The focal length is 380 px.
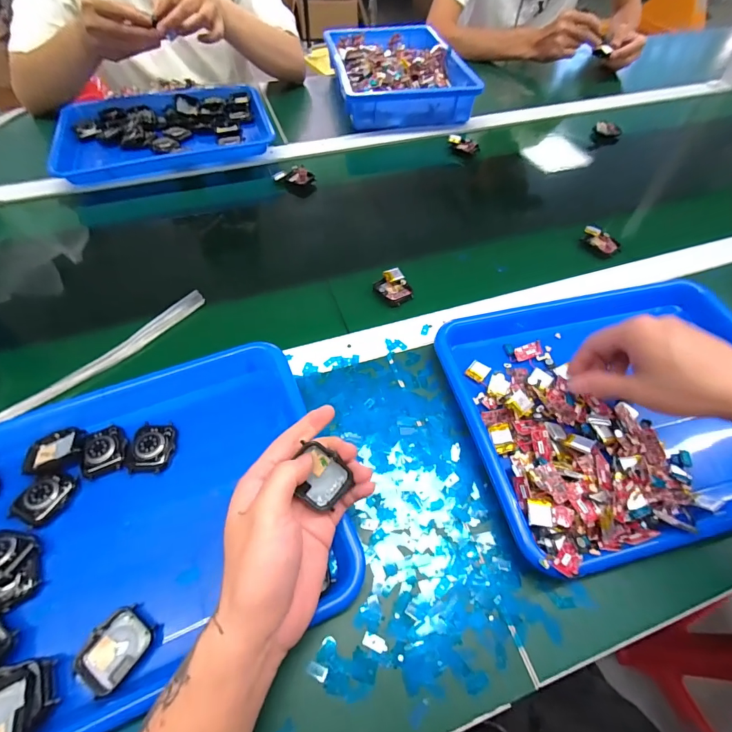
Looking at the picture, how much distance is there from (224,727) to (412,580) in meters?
0.151

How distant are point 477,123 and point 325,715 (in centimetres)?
85.2

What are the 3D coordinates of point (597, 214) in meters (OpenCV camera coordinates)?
(0.718, -0.470, 1.196)

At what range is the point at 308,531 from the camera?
27.1cm

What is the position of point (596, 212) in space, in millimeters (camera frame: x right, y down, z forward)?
(718, -476, 1199)

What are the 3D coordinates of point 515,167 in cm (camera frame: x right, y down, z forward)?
(44.1, -58.7, 113.9)

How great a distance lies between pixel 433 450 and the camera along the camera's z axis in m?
0.365

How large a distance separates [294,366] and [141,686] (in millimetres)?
274

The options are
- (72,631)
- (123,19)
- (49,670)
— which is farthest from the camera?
(123,19)

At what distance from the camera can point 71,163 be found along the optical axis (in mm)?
578

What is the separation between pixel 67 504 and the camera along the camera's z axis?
1.054ft

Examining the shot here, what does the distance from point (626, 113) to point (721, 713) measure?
1.350m

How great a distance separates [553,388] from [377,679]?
28.7cm

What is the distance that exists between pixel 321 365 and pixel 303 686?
0.873 ft

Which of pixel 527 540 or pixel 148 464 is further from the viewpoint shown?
pixel 148 464

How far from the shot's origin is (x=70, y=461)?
0.336 meters

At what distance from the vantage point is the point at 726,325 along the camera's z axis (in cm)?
42.2

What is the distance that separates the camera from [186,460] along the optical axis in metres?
0.367

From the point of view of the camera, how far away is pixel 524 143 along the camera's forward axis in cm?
119.2

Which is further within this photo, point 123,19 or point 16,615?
point 123,19

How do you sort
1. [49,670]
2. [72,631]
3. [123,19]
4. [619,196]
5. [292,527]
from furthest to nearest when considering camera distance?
[619,196]
[123,19]
[72,631]
[49,670]
[292,527]

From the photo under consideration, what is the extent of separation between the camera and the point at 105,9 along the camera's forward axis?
0.525 m

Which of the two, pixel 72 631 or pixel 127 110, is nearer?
pixel 72 631
